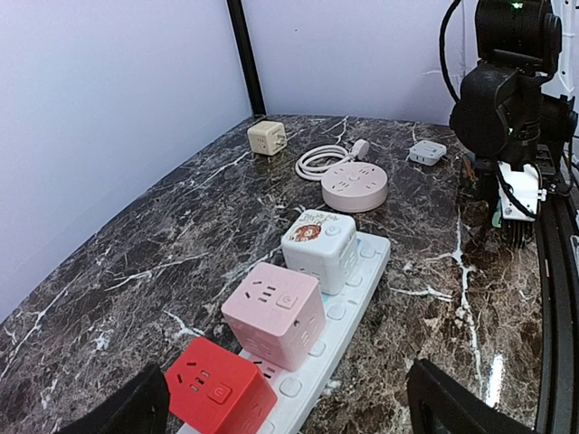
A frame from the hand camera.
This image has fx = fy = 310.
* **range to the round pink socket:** 44 centimetres
